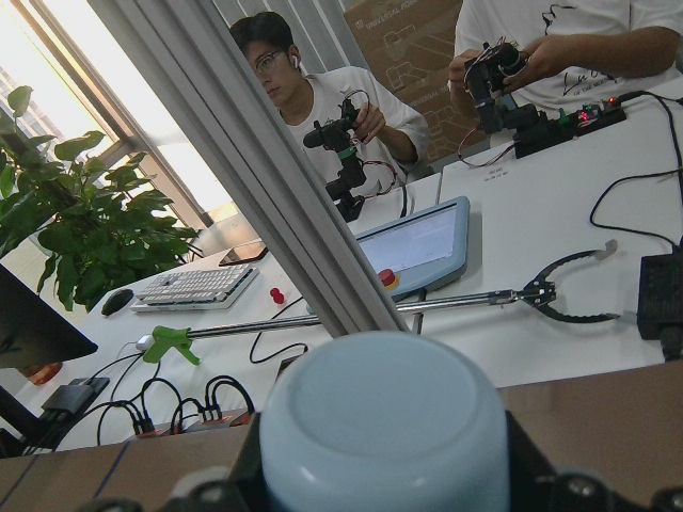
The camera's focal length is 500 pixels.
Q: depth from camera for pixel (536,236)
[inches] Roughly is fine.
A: Approximately 30 inches.
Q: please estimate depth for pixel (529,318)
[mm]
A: Maybe 647 millimetres.
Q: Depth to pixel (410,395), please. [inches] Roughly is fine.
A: It's 5 inches away.
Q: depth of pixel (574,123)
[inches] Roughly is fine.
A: Pixel (574,123) sits about 37 inches away.
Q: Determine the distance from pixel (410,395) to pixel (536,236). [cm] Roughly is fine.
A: I get 71 centimetres.
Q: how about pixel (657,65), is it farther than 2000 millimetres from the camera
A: No.
